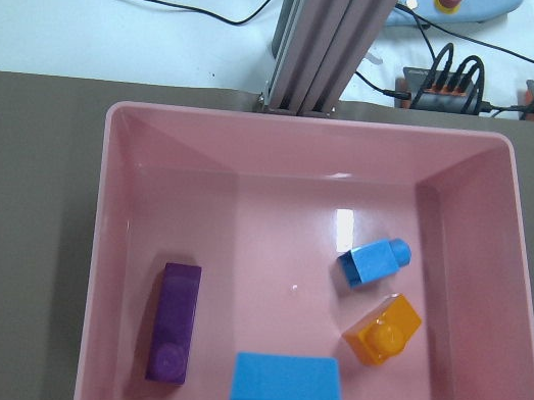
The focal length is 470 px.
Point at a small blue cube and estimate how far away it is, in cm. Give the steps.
Position in the image: (378, 259)
Endpoints: (344, 271), (408, 248)
Apparent size = sqrt((408 - 344)**2 + (271 - 248)**2) = 68 px
Real size ~ 6.1 cm
Distance = focal length * real size / apparent size = 470 * 6.1 / 68 = 42.2 cm
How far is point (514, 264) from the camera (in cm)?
37.1
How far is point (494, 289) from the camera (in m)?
0.390
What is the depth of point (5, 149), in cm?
43.9
